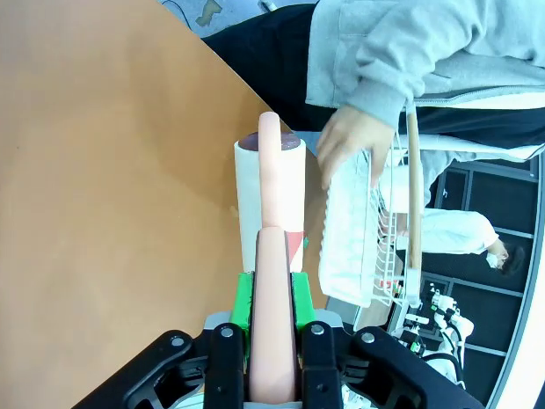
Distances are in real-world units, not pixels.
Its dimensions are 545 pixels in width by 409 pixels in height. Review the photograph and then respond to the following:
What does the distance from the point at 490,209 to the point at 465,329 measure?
3200 mm

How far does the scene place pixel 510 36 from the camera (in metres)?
0.35

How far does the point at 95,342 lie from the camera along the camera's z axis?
1.176 ft

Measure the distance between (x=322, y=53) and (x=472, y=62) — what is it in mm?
277

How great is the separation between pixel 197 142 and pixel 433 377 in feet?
1.48

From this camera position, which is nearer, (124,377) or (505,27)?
(124,377)

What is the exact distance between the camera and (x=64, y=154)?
301 mm

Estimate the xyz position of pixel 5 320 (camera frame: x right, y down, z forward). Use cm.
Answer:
(-30.0, 13.0, 25.1)

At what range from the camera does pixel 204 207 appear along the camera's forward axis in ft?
1.66

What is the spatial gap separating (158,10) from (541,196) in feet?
16.91

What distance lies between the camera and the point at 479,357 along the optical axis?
3443 mm

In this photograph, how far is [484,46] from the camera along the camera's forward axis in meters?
0.40

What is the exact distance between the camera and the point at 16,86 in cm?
23.5

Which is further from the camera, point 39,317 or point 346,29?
point 346,29

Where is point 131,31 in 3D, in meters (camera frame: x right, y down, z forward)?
(-0.178, -0.220, 0.336)

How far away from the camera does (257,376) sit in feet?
0.30
